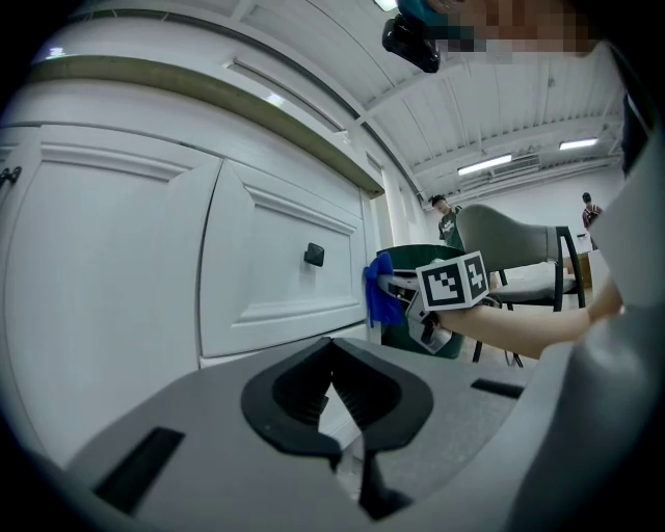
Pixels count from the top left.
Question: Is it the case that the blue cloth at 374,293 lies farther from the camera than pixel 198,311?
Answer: Yep.

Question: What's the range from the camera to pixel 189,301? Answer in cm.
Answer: ~11.6 cm.

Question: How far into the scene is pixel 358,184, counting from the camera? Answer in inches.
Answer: ~14.5 in.

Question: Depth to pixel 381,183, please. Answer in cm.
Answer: ~39.1 cm.

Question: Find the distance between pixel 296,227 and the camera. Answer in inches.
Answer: ~8.9 in.

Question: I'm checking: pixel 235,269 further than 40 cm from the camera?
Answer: Nope.

